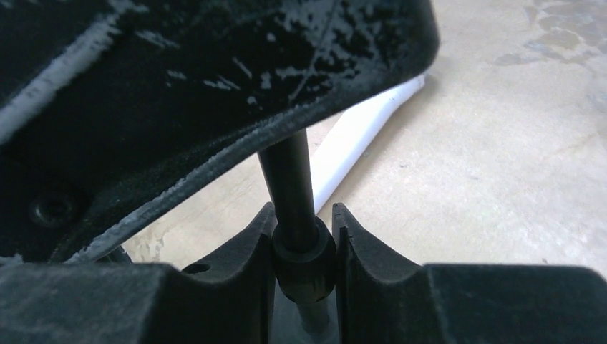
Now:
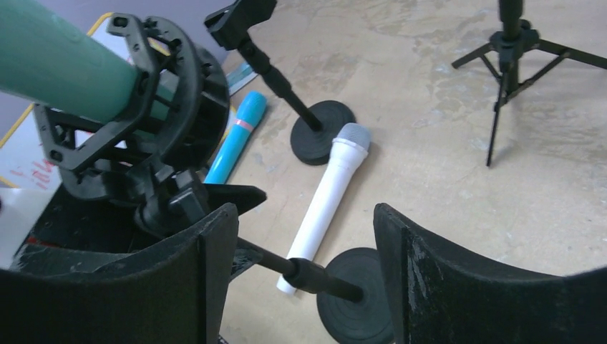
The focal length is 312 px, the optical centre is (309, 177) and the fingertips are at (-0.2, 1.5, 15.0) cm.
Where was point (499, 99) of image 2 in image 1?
out of view
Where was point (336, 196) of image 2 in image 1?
[367, 136]
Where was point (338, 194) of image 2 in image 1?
[370, 134]
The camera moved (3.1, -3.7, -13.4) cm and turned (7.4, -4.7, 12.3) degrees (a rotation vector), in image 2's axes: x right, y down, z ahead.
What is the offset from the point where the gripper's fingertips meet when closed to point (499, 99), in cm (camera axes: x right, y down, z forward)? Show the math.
Match in image 1: out of view, so can't triangulate
Depth by eye ≈ 31.1 cm
Right of the camera ≈ 19.2 cm
Down from the camera ≈ -7.8 cm
From the fingertips = (right, down, depth) − fingertips = (19.2, -7.8, 31.1) − (-0.2, 1.5, 15.0) = (19.4, -9.3, 16.1) cm
Between the fingers? no
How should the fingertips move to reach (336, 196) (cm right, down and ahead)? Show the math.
Match in image 1: (367, 136)
Lens distortion: small
Corrected for the turn = (367, 136) rotated by (-7.4, 4.7, -12.3) degrees = (387, 162)
Parallax in x = 387 − 336 = 51 px
Pixels from centre = 387 − 309 = 78 px
Depth = (focal length × move right − pixels from centre × move ahead) ÷ parallax = (312 × 3.1 − 78 × (-13.4)) ÷ 51 = (967.2 − (-1045.2)) ÷ 51 = 2012.4 ÷ 51 = 39.5 cm
Right of the camera = (x − centre x) × depth ÷ focal length = (336 − 309) × 39.5 ÷ 312 = 3.4 cm
Down from the camera = (y − centre y) × depth ÷ focal length = (196 − 177) × 39.5 ÷ 312 = 2.4 cm
From the fingertips = (right, down, depth) − fingertips = (3.4, 2.4, 39.5) − (-0.2, 1.5, 15.0) = (3.6, 0.9, 24.5) cm
Between the fingers? no
